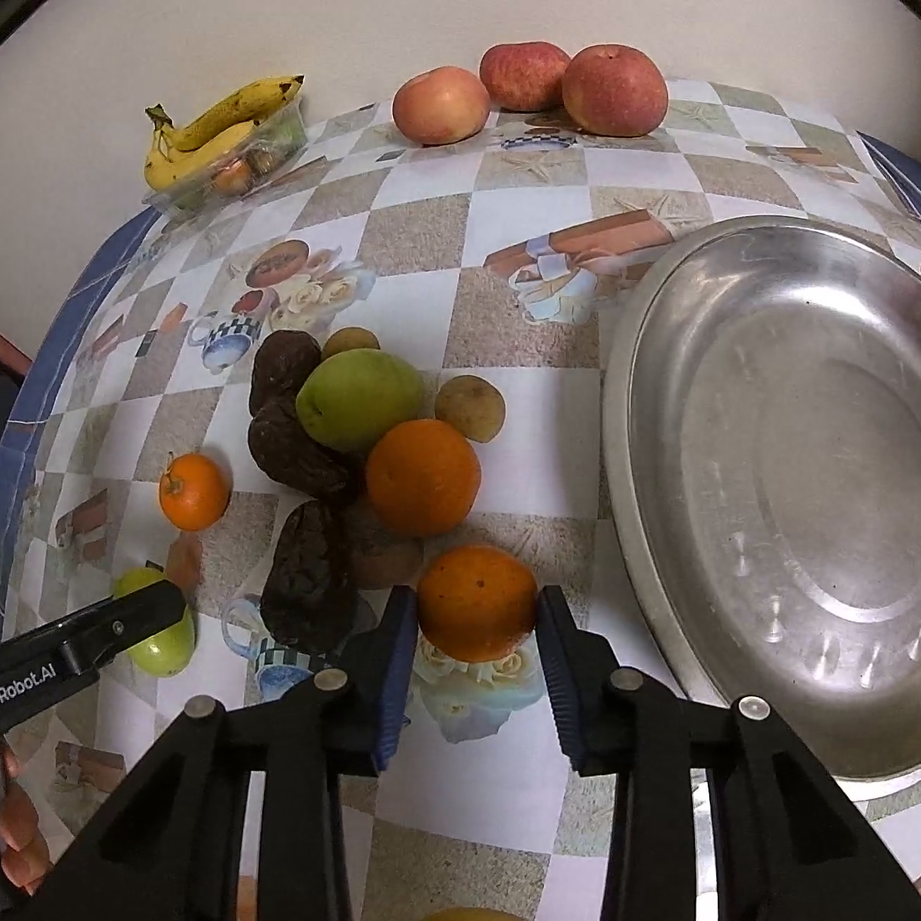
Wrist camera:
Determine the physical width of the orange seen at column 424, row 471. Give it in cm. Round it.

It measures about 4cm.

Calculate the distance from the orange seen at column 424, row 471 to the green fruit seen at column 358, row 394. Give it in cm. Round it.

Roughly 4cm.

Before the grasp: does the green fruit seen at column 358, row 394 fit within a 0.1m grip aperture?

yes

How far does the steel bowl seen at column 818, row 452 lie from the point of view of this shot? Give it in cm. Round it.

Approximately 13cm.

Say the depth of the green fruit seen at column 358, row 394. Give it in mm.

Around 140mm.

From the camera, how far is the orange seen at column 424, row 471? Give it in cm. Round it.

13cm.

